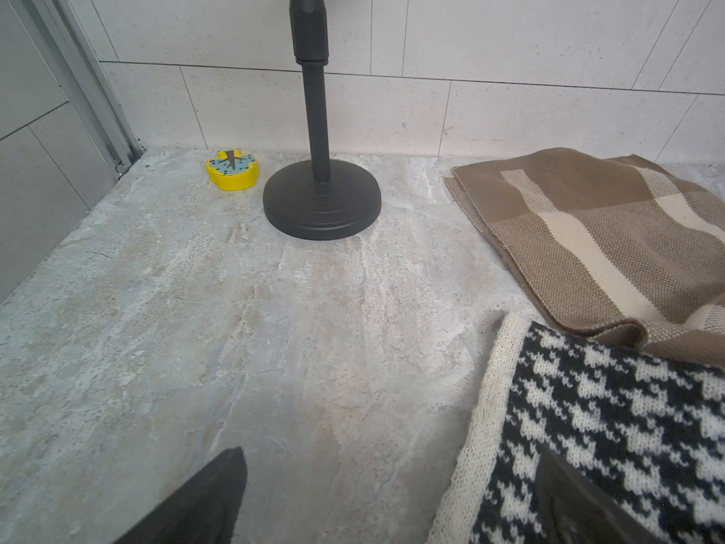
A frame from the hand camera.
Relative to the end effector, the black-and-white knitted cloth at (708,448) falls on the right.
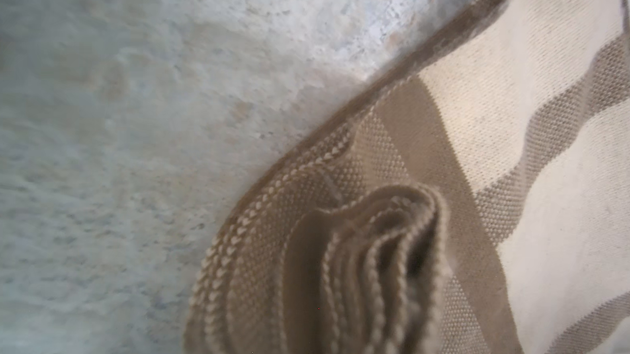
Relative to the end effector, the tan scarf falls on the right.
